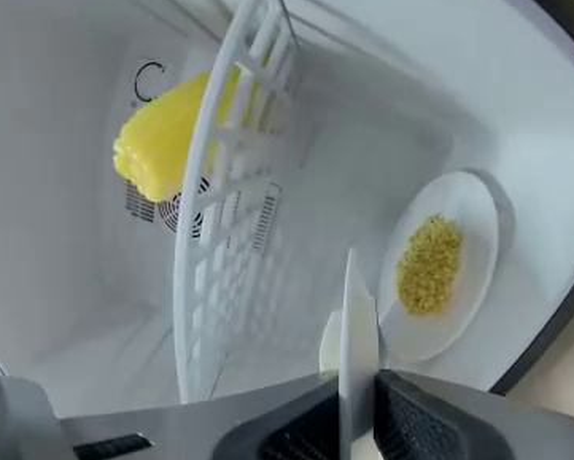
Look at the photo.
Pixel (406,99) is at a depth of 15.5 cm.
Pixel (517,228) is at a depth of 9.0 cm.
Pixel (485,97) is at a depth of 8.8 cm.
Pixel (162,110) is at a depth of 11.8 cm.
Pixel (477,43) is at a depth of 5.9 cm.
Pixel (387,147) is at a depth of 23.6 cm.
